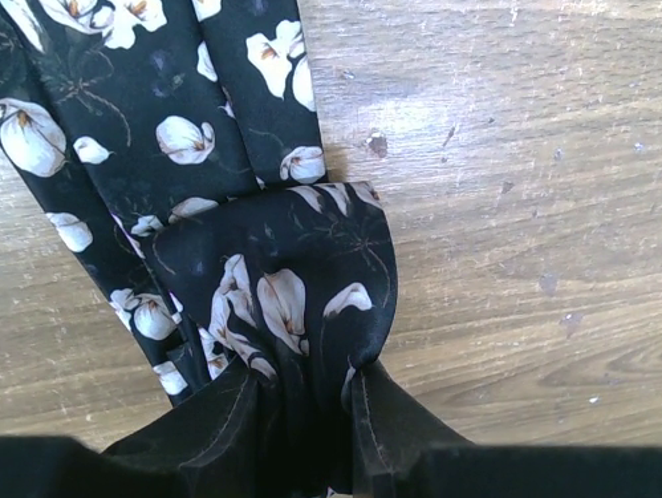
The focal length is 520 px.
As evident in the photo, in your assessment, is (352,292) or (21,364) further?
(21,364)

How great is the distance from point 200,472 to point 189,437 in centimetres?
1.5

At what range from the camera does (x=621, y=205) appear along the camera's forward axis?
0.18m

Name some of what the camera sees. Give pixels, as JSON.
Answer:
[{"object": "black tie", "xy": [267, 243]}]

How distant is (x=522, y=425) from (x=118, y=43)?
0.22 metres

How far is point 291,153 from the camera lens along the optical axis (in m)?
0.13

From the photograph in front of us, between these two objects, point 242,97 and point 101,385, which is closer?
point 242,97

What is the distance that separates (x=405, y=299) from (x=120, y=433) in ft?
0.35

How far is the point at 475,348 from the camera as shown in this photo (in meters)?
0.20

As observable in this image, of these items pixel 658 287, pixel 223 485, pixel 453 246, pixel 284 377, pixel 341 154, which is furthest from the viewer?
pixel 658 287

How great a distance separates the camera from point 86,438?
0.556 feet

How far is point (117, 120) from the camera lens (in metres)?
0.11

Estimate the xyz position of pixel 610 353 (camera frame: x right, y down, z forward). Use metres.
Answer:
(0.123, 0.046, 0.224)

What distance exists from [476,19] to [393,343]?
4.15 inches

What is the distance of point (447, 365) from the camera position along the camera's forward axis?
0.20 meters

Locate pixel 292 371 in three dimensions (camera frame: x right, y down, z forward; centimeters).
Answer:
(-0.8, 2.6, 11.1)

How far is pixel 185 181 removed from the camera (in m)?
0.12

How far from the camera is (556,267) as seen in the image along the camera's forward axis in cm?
18.5
